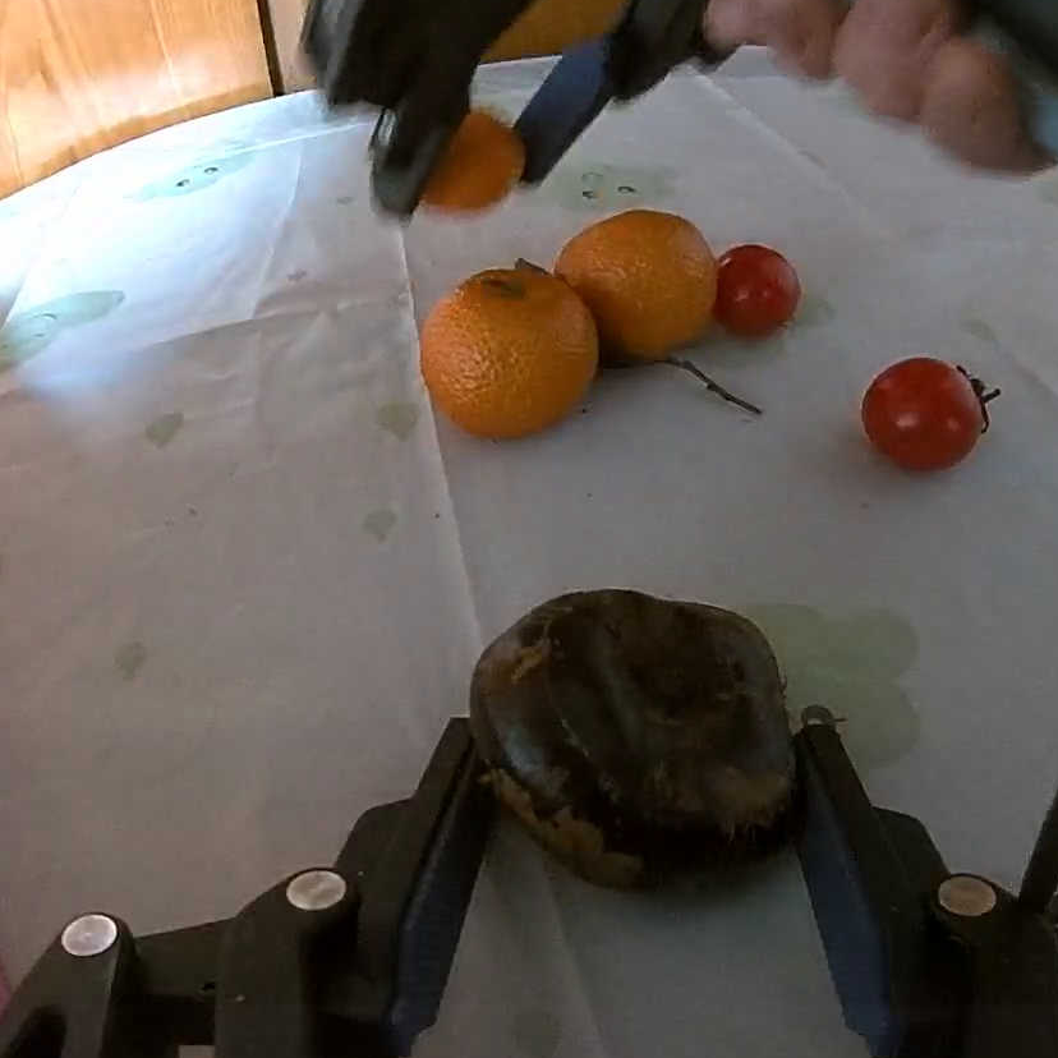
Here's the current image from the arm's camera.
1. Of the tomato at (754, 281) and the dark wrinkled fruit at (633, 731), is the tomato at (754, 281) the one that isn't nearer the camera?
yes
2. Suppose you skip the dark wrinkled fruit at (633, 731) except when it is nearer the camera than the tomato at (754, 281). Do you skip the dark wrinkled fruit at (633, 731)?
no
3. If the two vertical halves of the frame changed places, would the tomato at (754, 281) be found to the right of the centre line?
no
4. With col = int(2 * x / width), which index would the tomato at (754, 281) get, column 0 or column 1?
column 1
